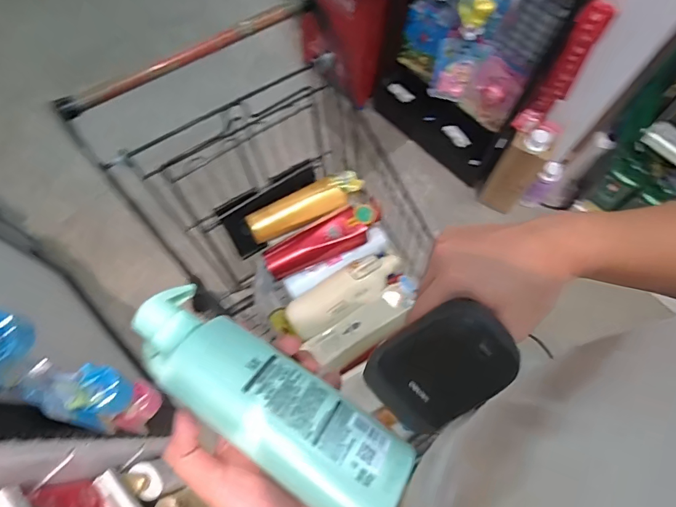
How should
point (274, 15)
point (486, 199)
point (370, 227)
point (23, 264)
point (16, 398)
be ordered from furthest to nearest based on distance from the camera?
point (486, 199)
point (23, 264)
point (370, 227)
point (274, 15)
point (16, 398)

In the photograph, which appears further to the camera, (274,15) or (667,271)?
(274,15)

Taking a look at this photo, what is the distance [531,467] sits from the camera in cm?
27.4

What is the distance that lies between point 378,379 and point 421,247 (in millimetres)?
512

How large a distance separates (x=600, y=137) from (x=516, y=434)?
4.803 feet

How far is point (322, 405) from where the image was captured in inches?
12.00

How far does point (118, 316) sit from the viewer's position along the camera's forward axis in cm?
144.0

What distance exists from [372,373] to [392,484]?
7.1 cm

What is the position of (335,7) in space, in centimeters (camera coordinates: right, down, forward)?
(-0.9, -84.2, 149.9)

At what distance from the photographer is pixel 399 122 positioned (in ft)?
5.607

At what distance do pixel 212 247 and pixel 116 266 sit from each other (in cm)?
73.7

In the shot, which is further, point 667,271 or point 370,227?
point 370,227

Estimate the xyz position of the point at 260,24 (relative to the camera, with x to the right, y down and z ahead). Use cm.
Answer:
(-13.0, -38.3, 73.5)

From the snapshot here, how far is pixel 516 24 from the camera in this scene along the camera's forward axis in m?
1.207

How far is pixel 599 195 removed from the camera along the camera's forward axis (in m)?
1.421

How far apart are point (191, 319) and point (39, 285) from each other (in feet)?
3.666

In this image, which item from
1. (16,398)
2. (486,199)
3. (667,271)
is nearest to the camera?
(667,271)

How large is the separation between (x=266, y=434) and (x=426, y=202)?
1381 millimetres

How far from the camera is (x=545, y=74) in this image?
1.154m

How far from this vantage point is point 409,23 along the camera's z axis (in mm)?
1396

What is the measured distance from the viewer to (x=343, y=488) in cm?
28.4

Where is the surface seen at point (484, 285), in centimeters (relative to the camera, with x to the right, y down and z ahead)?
(10.3, 2.2, 31.0)

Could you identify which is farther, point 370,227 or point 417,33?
point 417,33
